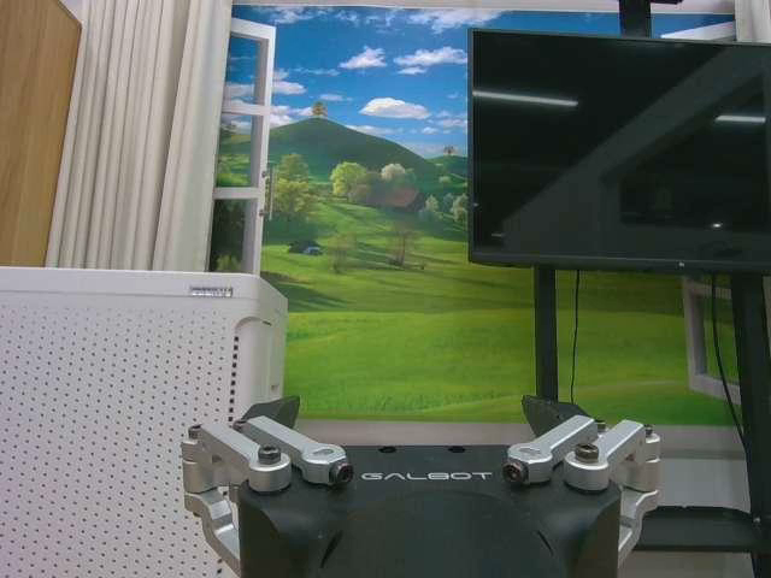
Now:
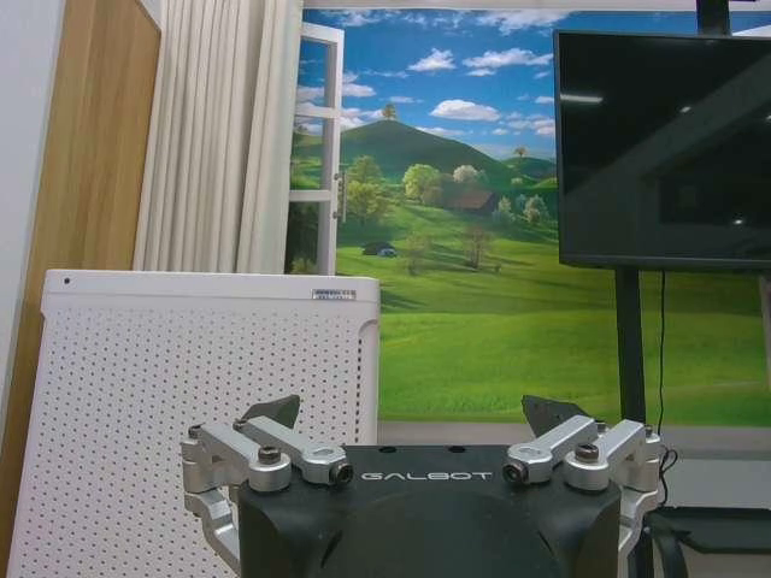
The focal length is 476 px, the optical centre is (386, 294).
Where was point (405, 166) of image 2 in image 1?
[333, 164]
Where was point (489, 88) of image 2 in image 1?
[420, 87]
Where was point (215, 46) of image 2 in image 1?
[137, 41]
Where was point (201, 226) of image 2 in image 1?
[118, 223]
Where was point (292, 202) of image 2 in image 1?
[218, 200]
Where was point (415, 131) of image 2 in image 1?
[344, 129]
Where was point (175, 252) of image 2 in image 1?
[90, 249]
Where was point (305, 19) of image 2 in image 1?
[236, 16]
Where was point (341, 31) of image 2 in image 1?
[273, 28]
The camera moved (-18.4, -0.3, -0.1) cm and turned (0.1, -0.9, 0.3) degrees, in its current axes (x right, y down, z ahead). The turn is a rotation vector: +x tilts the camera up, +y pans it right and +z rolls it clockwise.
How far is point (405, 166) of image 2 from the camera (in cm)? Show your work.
In image 1: (333, 164)
Lens distortion: small
With the camera's turn undone = (333, 164) rotated by (-0.1, 0.9, -0.3) degrees = (340, 165)
Disparity in x = 340 − 405 = -65 px
Pixels from centre = 340 − 386 = -46 px
Depth = (focal length × move right − pixels from centre × move ahead) / disparity = (476 × (-18.4) − (-46) × (-0.1)) / (-65) = (-8758.4 − 4.6) / (-65) = -8763 / (-65) = 134.8 cm
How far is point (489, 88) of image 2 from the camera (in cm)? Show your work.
In image 1: (420, 87)
Lens distortion: small
With the camera's turn undone = (420, 87) rotated by (-0.1, 0.9, -0.3) degrees = (426, 88)
Disparity in x = 426 − 489 = -63 px
Pixels from centre = 426 − 386 = 40 px
Depth = (focal length × move right − pixels from centre × move ahead) / disparity = (476 × (-18.4) − 40 × (-0.1)) / (-63) = (-8758.4 − (-4)) / (-63) = -8754.4 / (-63) = 139.0 cm
